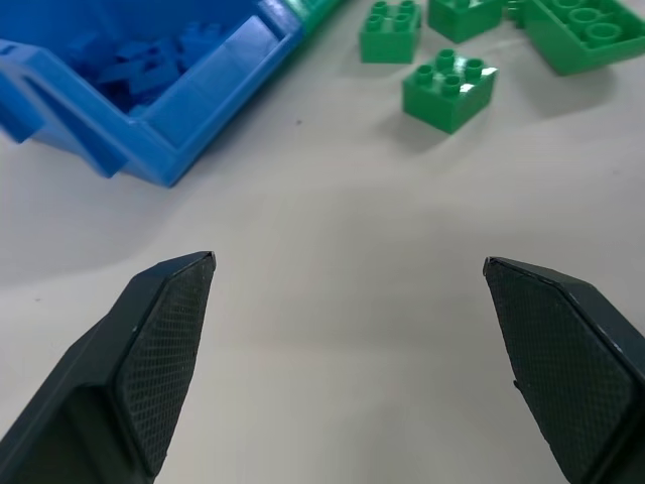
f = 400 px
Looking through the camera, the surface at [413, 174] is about 0.181 metres away.
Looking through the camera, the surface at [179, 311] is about 0.078 metres away.
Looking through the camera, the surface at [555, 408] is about 0.072 metres away.
